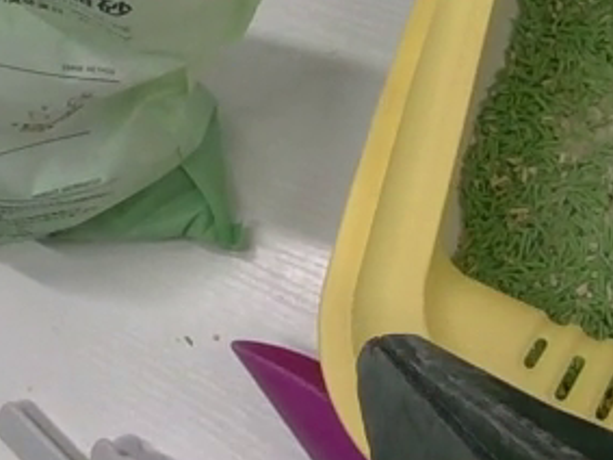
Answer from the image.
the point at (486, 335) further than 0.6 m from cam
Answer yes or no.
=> no
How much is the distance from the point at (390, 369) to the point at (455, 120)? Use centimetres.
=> The distance is about 18.4 cm.
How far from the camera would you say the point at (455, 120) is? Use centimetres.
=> 31.2 cm, roughly.
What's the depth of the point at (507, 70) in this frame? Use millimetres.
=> Estimated at 429 mm.
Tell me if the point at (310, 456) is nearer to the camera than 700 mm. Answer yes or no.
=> yes
